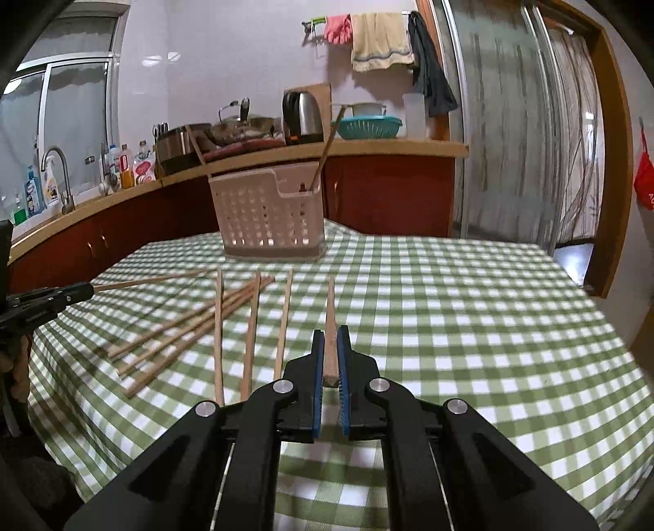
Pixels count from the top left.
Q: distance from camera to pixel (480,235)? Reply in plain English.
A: Looks like 1382 mm.
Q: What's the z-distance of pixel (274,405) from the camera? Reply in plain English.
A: 65 mm, roughly.
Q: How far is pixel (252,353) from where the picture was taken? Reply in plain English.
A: About 215 mm from the camera.
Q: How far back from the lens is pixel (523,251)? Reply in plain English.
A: It's about 362 mm away.
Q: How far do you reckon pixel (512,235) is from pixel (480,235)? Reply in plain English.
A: They're about 246 mm apart.
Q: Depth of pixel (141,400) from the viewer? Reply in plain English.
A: Looks like 158 mm.
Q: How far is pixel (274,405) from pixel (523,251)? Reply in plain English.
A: Around 488 mm, point to point.
